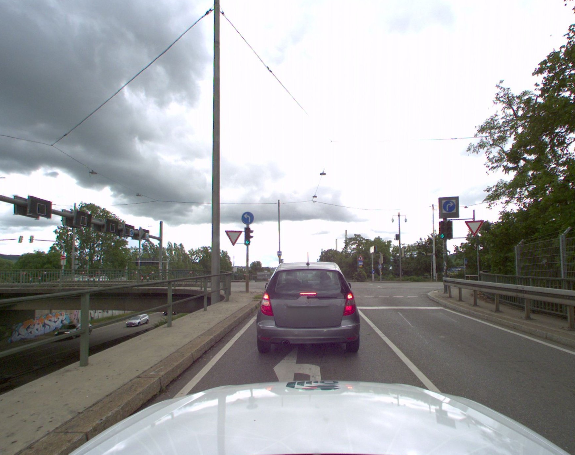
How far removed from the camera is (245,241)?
608 inches

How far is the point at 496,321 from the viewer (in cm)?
760

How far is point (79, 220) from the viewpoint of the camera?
2762 cm

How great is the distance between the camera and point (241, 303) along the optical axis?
10.9m

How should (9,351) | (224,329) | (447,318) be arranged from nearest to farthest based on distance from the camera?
1. (224,329)
2. (447,318)
3. (9,351)

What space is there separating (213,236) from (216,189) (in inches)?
69.1

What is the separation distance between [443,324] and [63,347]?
38991 millimetres

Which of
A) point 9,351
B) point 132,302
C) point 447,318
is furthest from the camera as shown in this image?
point 9,351

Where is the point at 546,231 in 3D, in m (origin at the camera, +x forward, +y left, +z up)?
(12.34, -10.53, -0.14)

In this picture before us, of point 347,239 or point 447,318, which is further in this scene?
point 347,239

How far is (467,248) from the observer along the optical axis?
44350 millimetres

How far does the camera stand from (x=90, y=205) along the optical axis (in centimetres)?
8129

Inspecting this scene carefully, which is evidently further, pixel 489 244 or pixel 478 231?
pixel 489 244

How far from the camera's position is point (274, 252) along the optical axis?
43856 millimetres

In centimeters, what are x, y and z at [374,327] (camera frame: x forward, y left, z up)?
(713, -205, -230)

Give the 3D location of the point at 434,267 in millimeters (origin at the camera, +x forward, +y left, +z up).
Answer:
(46609, -22306, -5948)

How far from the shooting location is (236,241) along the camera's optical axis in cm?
1556

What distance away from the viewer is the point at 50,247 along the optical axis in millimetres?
77539

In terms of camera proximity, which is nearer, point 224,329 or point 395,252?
point 224,329

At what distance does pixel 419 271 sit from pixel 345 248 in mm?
20219

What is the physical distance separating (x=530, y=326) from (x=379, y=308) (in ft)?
15.6

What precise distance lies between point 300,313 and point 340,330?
0.69 metres

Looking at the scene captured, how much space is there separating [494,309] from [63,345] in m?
41.6
